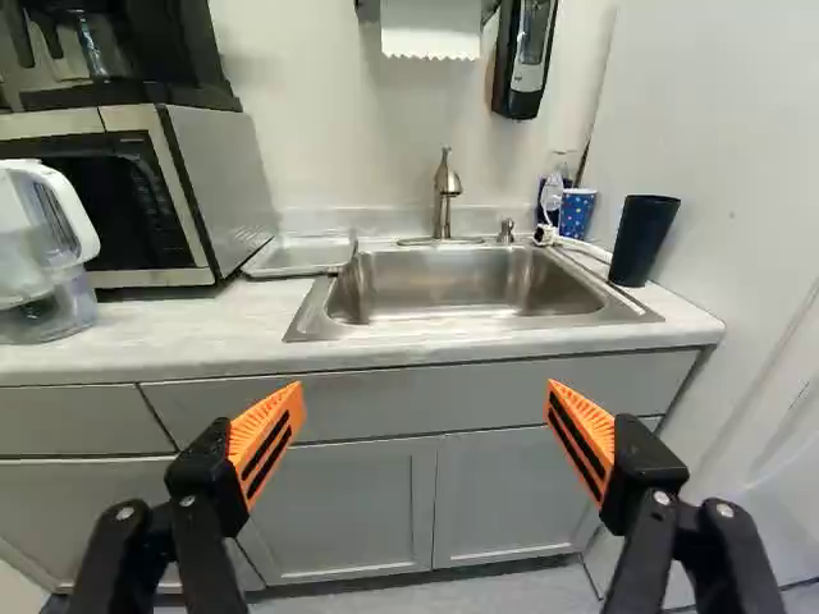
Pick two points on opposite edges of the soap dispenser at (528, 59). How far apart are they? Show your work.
True size ≈ 12.3 cm
Edges: (496, 56), (547, 61)
Apparent size = √((547 − 496)² + (61 − 56)²) = 51 px
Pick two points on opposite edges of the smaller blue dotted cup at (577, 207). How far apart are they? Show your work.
True size ≈ 12.4 cm
Edges: (572, 236), (581, 189)
Apparent size = √((581 − 572)² + (236 − 189)²) = 48 px
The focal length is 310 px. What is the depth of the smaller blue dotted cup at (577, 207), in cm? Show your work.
Depth = focal length × true size / apparent size = 310 × 12.4 / 48 = 80.1 cm
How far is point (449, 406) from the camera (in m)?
0.520
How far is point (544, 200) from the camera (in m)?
0.906
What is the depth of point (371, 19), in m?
0.692
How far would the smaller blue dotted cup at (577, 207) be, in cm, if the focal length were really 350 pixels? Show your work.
Depth = focal length × true size / apparent size = 350 × 12.4 / 48 = 90.4 cm
